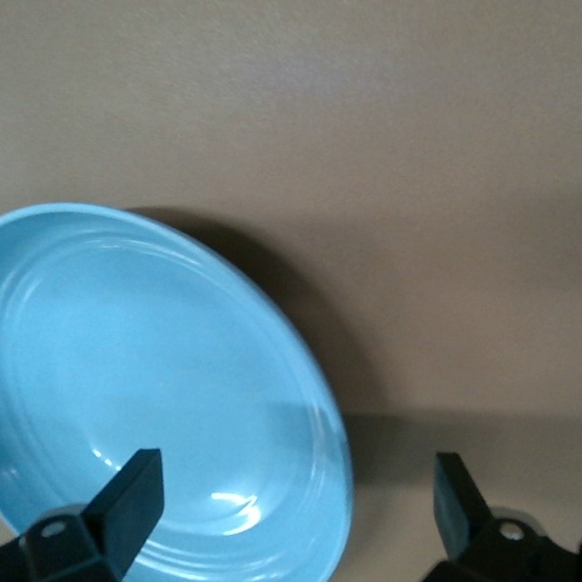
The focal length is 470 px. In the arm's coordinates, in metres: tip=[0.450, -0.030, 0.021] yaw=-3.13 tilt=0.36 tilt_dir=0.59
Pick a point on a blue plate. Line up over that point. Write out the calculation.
Blue plate: at (103, 338)
Going straight down, the gripper lands at: (317, 437)
Error right in the picture ≈ -0.101 m
Error up in the picture ≈ 0.027 m
Picture right, in the arm's axes = (cos(yaw), sin(yaw)) = (cos(-3.13), sin(-3.13)) = (-1.000, -0.012)
Picture up, in the arm's axes = (-sin(yaw), cos(yaw)) = (0.012, -1.000)
Move = error right * picture right + error up * picture up = -0.101 * (-1.000, -0.012) + 0.027 * (0.012, -1.000) = (0.101, -0.026) m
Goal = tip + move = (0.450, -0.030) + (0.101, -0.026) = (0.551, -0.056) m
Distance to move = sqrt(0.101^2 + (-0.026)^2) = 0.104 m
Lined up before moving (within 0.02 m)? 0.104 >= 0.02, so no
